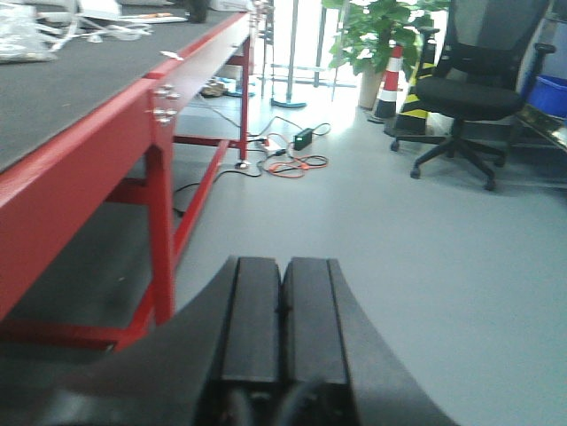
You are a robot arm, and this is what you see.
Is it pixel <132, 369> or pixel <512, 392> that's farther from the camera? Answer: Pixel <512, 392>
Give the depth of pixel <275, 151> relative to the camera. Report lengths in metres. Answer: Approximately 2.402 meters
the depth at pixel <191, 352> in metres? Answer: Approximately 0.077 meters
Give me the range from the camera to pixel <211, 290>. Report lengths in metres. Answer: Approximately 0.103 meters
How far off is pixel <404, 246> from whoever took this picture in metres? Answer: Approximately 1.709 meters
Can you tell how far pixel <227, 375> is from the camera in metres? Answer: Approximately 0.078 meters
